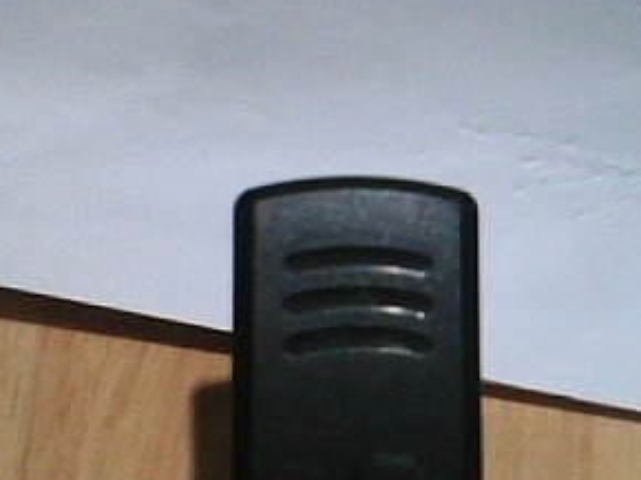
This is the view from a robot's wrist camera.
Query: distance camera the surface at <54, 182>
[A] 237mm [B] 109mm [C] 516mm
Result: A
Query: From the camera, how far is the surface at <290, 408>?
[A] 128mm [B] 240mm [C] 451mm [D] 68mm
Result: A
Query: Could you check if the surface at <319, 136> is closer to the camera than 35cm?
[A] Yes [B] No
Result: A
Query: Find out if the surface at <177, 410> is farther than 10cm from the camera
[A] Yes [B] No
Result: A
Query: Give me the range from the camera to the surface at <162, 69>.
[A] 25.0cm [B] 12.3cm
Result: A
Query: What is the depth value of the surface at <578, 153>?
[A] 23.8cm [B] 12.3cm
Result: A
